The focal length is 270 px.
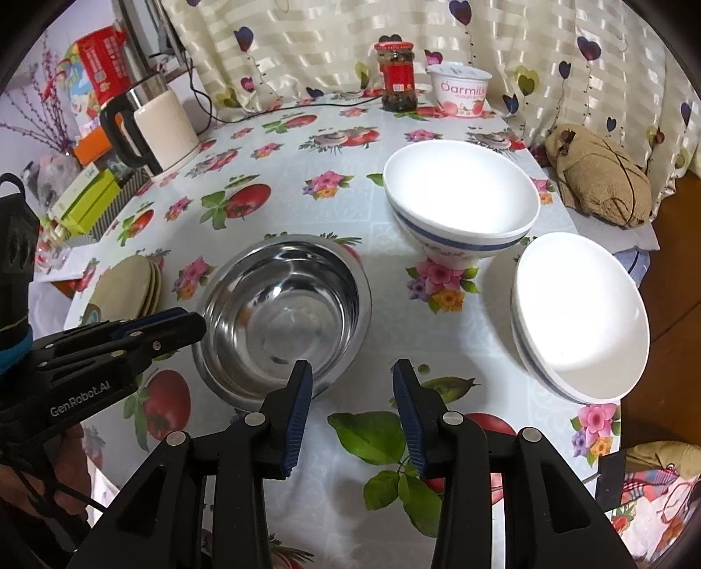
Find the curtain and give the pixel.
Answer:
(332, 39)

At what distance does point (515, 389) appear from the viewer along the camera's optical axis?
0.15m

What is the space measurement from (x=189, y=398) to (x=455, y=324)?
0.22 m

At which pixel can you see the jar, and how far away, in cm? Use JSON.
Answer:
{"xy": [396, 74], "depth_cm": 32.5}

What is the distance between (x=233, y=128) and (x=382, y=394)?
0.65m

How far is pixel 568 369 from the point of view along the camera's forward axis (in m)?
0.14

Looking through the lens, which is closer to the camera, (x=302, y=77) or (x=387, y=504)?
(x=387, y=504)

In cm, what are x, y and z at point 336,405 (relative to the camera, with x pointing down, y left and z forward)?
(7.1, 0.9, 16.7)

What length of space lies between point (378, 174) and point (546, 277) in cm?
21.7

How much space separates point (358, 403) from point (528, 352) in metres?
0.11

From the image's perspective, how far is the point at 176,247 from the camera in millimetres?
290

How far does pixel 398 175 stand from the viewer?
174mm

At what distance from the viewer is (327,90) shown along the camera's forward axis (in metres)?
0.48

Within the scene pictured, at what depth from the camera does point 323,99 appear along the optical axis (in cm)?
49.1

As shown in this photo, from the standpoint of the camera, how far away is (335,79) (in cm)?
45.3

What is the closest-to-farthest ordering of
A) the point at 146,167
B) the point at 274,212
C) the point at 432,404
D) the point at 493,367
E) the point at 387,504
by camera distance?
the point at 432,404, the point at 387,504, the point at 493,367, the point at 274,212, the point at 146,167

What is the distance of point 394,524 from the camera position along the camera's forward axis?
119 mm

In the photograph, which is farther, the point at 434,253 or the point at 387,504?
the point at 434,253

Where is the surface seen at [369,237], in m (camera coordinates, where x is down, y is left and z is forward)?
(-0.054, -0.018, 0.236)
